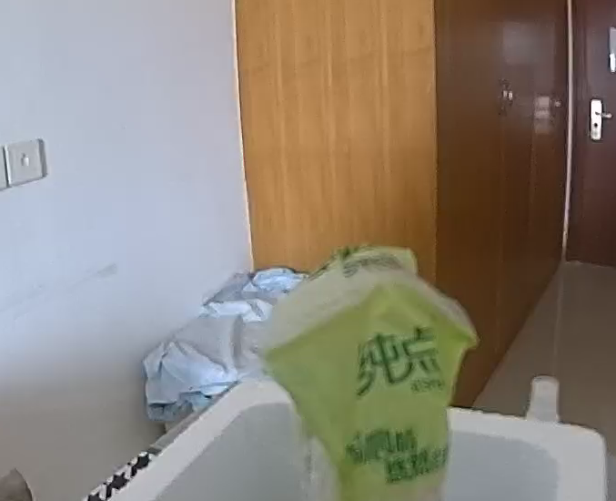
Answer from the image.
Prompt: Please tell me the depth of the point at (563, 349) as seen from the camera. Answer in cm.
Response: 227

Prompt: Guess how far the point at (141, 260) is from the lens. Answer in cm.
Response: 135

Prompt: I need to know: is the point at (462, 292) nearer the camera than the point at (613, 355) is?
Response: Yes

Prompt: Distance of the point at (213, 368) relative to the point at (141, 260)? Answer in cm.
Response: 34

